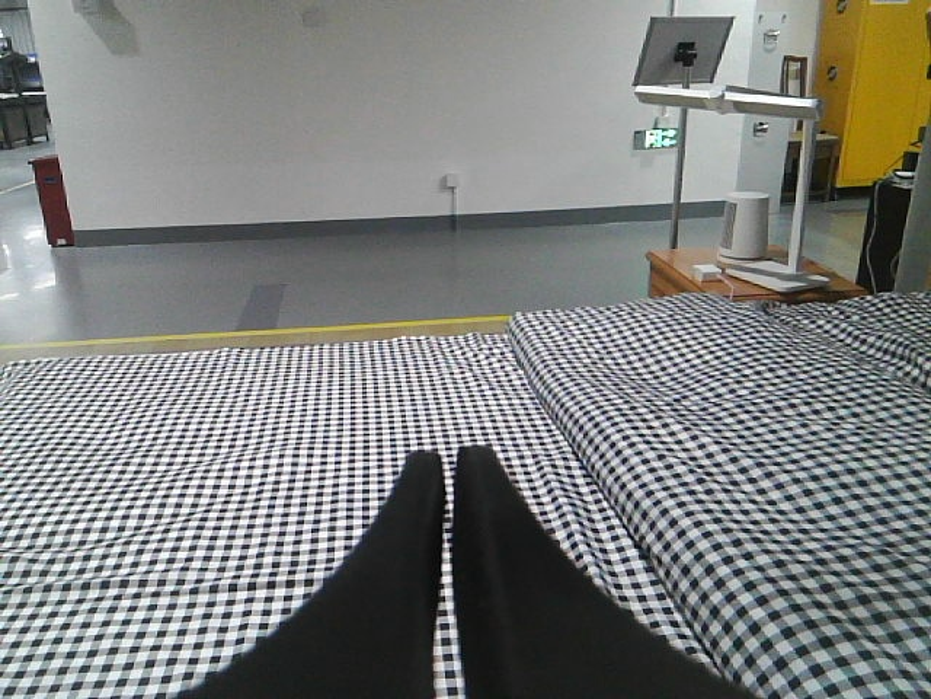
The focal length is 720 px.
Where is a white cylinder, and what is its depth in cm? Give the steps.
Position in the image: (745, 236)
Edge pixels: (742, 257), (749, 191)
Apparent size = √((749 - 742)² + (257 - 191)²) = 66 px
Physical size ≈ 18.0 cm
Depth = focal length · physical size / apparent size = 720 · 18.0 / 66 = 196.4 cm
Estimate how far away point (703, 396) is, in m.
1.076
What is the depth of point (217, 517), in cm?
93.2
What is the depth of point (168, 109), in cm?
433.1
